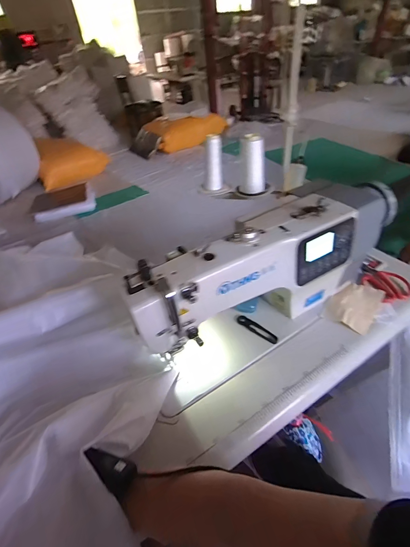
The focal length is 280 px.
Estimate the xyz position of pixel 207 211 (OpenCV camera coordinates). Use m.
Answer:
(0.021, -0.556, 2.514)

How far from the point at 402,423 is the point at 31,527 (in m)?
0.798

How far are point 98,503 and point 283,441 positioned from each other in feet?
1.687

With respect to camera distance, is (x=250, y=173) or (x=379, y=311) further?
(x=250, y=173)

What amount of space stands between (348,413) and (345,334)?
525 mm

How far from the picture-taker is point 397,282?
68.1 cm

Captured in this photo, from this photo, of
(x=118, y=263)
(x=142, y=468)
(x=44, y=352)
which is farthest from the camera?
(x=118, y=263)

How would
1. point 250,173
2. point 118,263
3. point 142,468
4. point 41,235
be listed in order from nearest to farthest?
1. point 142,468
2. point 250,173
3. point 118,263
4. point 41,235

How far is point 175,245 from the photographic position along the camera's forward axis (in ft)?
8.703

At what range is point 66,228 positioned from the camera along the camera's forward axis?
235.6 cm

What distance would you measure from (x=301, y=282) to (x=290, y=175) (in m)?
0.495

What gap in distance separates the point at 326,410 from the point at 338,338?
577 millimetres

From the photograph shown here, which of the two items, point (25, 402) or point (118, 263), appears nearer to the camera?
point (25, 402)

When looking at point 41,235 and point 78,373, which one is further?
point 41,235

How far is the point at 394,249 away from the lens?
6.109ft

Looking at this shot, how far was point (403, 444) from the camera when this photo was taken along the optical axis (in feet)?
2.310

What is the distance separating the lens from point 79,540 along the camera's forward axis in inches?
12.06

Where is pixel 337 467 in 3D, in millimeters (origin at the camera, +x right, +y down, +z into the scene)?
(451, 662, 957)

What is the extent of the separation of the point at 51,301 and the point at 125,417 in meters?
0.339

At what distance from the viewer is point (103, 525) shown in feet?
1.053

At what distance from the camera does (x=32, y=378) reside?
21.44 inches

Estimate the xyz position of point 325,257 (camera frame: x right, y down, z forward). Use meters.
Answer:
(0.240, -0.031, 0.558)

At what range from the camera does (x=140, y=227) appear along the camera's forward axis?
264.2 centimetres
